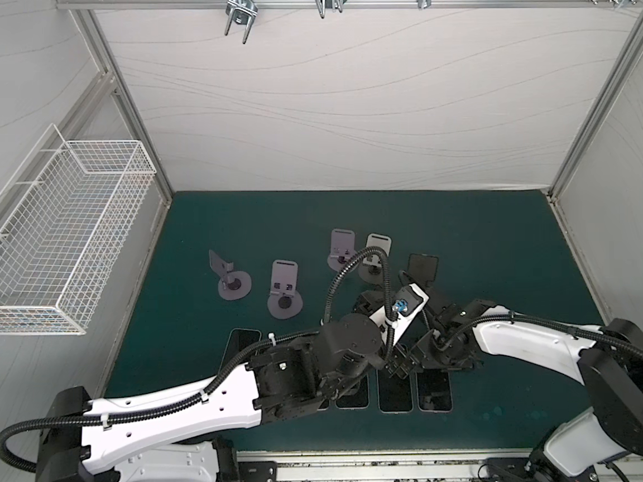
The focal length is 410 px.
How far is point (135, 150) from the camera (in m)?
0.76
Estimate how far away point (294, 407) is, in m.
0.48
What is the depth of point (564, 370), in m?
0.52
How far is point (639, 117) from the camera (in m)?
0.93
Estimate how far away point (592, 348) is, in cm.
48.9
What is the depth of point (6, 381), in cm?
66.6
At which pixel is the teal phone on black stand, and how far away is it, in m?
(393, 399), 0.850 m
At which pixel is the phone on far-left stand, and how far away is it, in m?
(359, 399), 0.842 m
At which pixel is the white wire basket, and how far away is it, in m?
(48, 256), 0.698 m
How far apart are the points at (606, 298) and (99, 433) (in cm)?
113.4
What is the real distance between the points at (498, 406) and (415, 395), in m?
0.17
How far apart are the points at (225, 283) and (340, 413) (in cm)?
41.2
